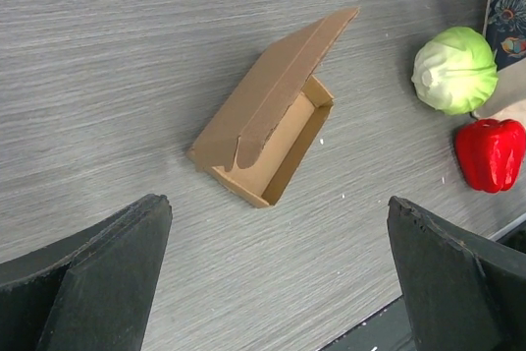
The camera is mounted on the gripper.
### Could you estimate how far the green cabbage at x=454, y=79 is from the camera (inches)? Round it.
The depth is 17 in.

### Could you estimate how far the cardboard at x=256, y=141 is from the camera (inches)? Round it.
The depth is 9 in.

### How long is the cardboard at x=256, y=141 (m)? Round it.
I'd put the cardboard at x=256, y=141 at 0.17 m.

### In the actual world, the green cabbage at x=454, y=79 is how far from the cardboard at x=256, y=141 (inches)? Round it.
11 in or so.

